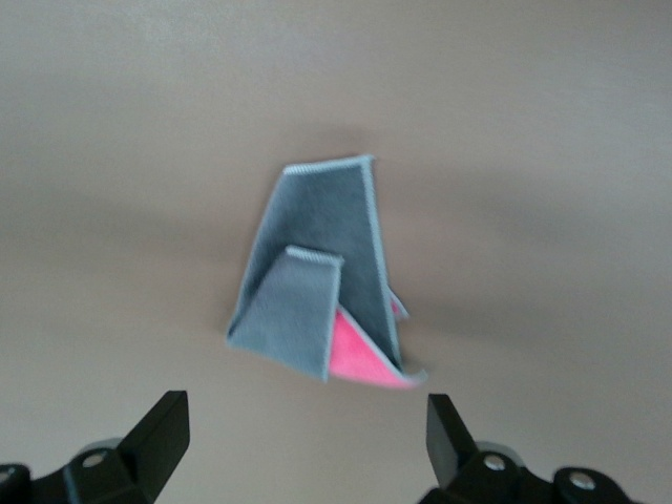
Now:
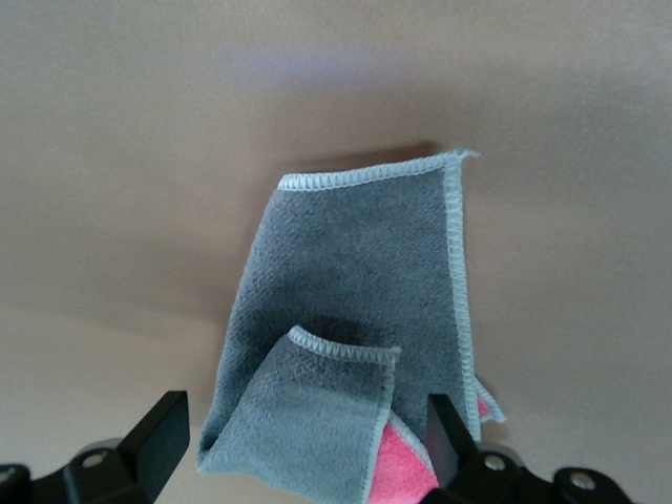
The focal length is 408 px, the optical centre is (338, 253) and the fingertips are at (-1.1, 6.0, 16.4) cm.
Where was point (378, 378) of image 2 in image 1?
[333, 274]
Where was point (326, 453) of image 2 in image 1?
[303, 324]
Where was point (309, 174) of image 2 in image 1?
[299, 165]
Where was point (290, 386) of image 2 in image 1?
[286, 280]
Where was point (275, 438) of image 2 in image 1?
[276, 314]
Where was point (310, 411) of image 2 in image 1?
[296, 295]
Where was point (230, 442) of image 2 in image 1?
[250, 319]
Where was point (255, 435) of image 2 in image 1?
[265, 311]
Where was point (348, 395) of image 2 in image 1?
[316, 284]
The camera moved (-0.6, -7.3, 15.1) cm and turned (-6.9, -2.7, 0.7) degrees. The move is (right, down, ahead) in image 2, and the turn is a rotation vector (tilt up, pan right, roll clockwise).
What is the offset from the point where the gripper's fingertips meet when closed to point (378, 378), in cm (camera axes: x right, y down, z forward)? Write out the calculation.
In image 1: (333, 274)
Lens distortion: small
Without the rotation = (333, 274) rotated by (6.9, 2.7, -0.7) degrees = (352, 225)
Disparity in y = 225 - 378 = -153 px
Pixels from centre = 225 - 253 = -28 px
Depth = (focal length * move down - pixels from centre * move ahead) / disparity = (408 * (-7.3) - (-28) * 15.1) / (-153) = (-2978.4 - (-422.8)) / (-153) = -2555.6 / (-153) = 16.7 cm
Right of the camera = (x - centre x) * depth / focal length = (378 - 338) * 16.7 / 408 = 1.6 cm
Down from the camera = (y - centre y) * depth / focal length = (378 - 253) * 16.7 / 408 = 5.1 cm
From the fingertips = (right, down, depth) - fingertips = (1.6, 5.1, 16.7) - (-1.1, 6.0, 16.4) = (2.7, -0.9, 0.3) cm
Is that point where the fingertips would close? maybe
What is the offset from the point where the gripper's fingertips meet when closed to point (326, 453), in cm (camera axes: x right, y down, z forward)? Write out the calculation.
In image 1: (303, 324)
Lens distortion: small
Without the rotation = (303, 324) rotated by (6.9, 2.7, -0.7) degrees = (323, 274)
Disparity in y = 274 - 453 = -179 px
Pixels from centre = 274 - 253 = 21 px
Depth = (focal length * move down - pixels from centre * move ahead) / disparity = (408 * (-7.3) - 21 * 15.1) / (-179) = (-2978.4 - 317.1) / (-179) = -3295.5 / (-179) = 18.4 cm
Right of the camera = (x - centre x) * depth / focal length = (326 - 338) * 18.4 / 408 = -0.5 cm
Down from the camera = (y - centre y) * depth / focal length = (453 - 253) * 18.4 / 408 = 9.0 cm
From the fingertips = (right, down, depth) - fingertips = (-0.5, 9.0, 18.4) - (-1.1, 6.0, 16.4) = (0.6, 3.0, 2.0) cm
Is that point where the fingertips would close? no
